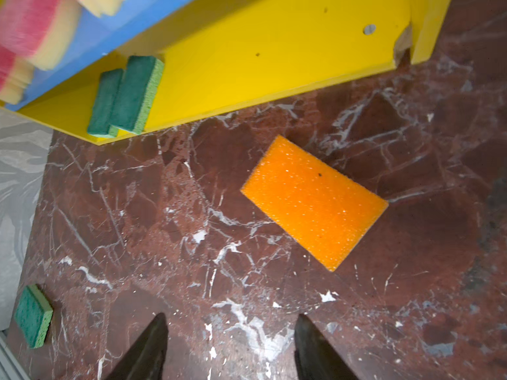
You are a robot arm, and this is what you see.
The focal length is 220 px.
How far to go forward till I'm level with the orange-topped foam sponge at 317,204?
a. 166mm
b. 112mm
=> b
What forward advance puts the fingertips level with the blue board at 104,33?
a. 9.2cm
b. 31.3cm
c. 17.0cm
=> c
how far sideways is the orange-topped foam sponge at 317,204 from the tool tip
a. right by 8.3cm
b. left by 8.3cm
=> a
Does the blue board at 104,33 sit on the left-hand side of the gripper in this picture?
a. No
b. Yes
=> b
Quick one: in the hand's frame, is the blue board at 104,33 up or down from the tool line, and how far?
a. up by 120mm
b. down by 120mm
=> a
